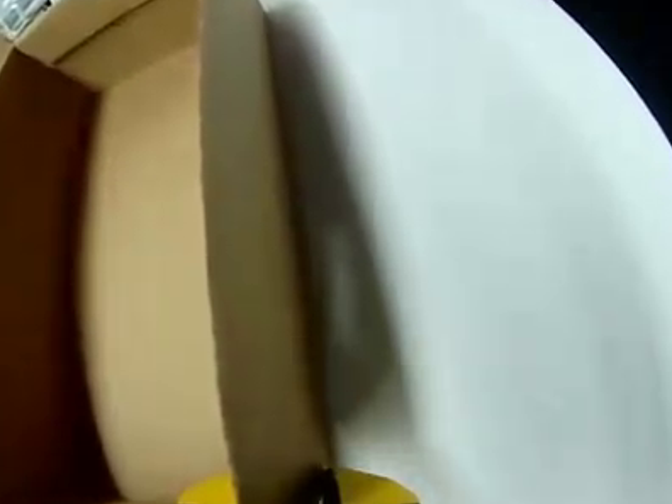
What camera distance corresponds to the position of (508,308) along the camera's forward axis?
130mm

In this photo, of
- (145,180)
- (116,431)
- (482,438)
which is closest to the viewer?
(482,438)

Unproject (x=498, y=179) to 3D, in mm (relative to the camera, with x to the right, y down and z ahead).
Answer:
(71, -34, 145)

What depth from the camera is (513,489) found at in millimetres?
109

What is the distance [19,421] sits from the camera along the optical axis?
118mm

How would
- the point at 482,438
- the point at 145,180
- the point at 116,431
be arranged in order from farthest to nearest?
the point at 145,180, the point at 116,431, the point at 482,438

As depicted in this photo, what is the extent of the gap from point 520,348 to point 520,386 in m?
0.015

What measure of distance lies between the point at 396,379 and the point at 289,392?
5.3 centimetres

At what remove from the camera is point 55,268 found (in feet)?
0.558

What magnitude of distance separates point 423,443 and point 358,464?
27 mm

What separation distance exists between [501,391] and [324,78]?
16.9 cm

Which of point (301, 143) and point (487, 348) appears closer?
point (487, 348)

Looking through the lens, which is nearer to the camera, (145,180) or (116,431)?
(116,431)

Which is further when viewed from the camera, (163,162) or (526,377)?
(163,162)

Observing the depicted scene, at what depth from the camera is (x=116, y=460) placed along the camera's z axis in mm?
141

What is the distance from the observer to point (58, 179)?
0.182m

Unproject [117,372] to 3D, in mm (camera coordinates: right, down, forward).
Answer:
(-114, 60, 154)

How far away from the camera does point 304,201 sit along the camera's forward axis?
159mm

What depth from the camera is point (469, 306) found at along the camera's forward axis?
0.134 metres

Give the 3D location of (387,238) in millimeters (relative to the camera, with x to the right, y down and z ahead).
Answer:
(21, -6, 147)

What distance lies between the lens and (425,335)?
0.440 ft

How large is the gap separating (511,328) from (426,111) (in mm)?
104

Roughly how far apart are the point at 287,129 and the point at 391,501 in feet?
0.530
